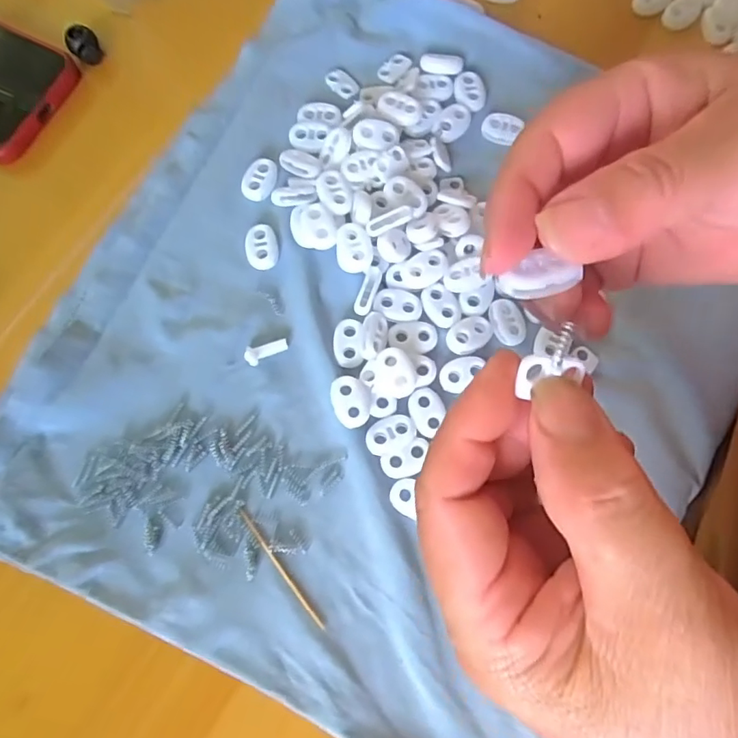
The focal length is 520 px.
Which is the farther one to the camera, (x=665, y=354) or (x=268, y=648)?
(x=665, y=354)

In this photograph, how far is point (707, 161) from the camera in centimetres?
12.9

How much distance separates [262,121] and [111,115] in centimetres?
8.8

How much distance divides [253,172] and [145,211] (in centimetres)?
5.7

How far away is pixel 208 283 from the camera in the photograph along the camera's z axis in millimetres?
247

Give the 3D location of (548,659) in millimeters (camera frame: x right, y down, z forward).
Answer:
(40, 65, 117)

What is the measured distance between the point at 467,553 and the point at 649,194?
0.099 m

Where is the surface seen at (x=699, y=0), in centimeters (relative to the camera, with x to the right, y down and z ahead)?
(18.0, -20.1, 28.5)

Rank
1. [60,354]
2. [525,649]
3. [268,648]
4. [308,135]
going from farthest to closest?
[308,135] → [60,354] → [268,648] → [525,649]

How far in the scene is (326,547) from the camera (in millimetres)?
219

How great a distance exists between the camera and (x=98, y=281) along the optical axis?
0.246 meters

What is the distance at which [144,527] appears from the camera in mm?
219

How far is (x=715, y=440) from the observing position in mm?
228

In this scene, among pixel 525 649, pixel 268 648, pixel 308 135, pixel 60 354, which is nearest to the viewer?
pixel 525 649

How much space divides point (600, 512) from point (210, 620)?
16.5 cm

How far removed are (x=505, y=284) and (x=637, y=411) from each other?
0.131 m

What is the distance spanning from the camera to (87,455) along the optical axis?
227 mm

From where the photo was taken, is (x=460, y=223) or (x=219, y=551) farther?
(x=460, y=223)

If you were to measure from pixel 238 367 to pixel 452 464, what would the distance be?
0.454 feet

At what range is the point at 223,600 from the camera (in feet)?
0.696

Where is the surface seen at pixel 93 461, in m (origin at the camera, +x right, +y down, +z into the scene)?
(-0.119, 0.040, 0.226)

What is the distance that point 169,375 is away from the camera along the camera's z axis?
236 mm

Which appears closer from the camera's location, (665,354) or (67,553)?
(67,553)
